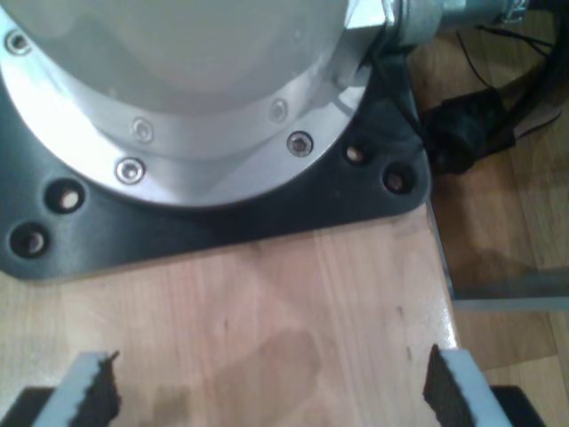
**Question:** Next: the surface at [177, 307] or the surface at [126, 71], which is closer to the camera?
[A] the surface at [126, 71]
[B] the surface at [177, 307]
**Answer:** [A] the surface at [126, 71]

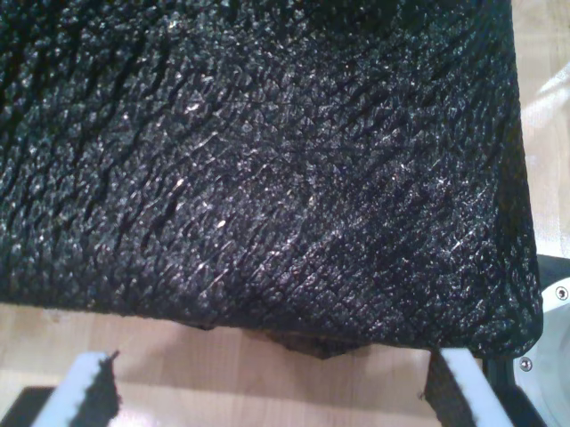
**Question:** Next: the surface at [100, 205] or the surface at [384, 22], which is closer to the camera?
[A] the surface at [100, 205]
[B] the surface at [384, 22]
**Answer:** [A] the surface at [100, 205]

